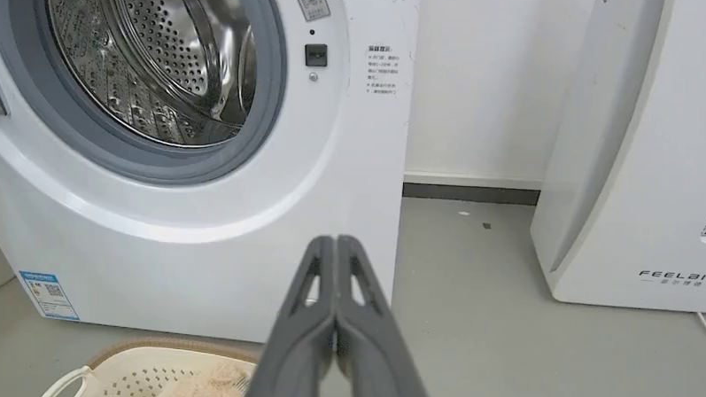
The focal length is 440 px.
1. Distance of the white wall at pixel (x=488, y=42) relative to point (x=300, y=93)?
22.3 in
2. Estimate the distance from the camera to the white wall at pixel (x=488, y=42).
35.3 in
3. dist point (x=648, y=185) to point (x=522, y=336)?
12.2 in
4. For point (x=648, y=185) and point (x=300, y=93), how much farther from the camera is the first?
6.5 in
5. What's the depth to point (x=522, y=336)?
29.9 in
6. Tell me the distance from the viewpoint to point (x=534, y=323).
30.8 in
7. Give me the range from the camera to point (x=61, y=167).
22.3 in
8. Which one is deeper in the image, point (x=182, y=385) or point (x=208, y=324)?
point (x=208, y=324)
